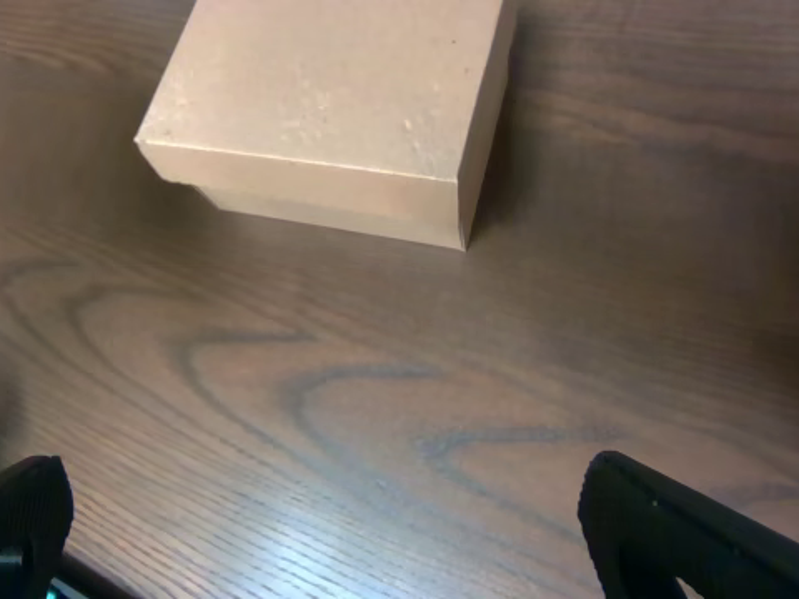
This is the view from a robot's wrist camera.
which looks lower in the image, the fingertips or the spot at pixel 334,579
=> The spot at pixel 334,579
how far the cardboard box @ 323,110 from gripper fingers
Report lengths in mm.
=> Approx. 240 mm
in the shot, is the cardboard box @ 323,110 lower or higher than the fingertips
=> Higher
